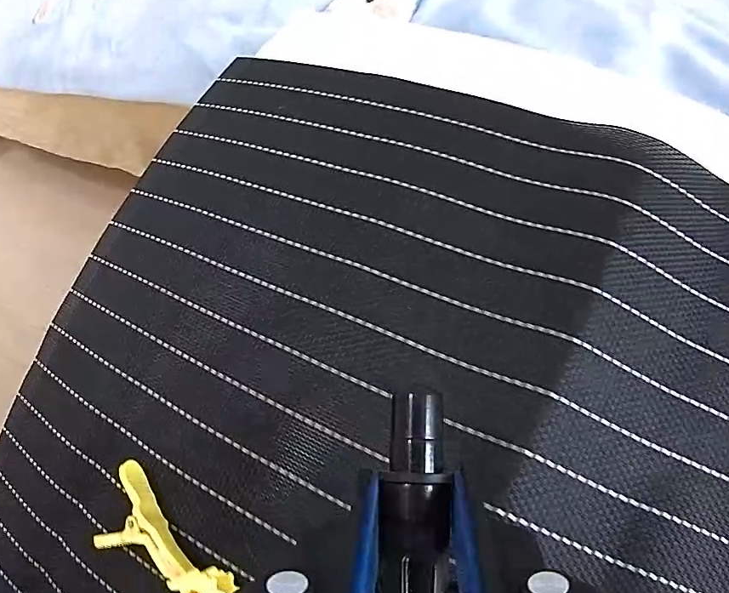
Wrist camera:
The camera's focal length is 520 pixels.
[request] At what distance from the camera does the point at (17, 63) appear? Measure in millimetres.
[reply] Around 583 millimetres.
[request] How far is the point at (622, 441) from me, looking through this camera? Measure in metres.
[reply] Around 0.151 metres.
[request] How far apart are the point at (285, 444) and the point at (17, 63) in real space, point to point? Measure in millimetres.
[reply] Around 745 millimetres.
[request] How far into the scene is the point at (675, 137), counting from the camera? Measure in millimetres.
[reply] Around 194 millimetres.
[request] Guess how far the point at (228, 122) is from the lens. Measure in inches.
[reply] Around 10.1 inches.
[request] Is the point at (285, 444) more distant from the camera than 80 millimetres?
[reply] Yes.
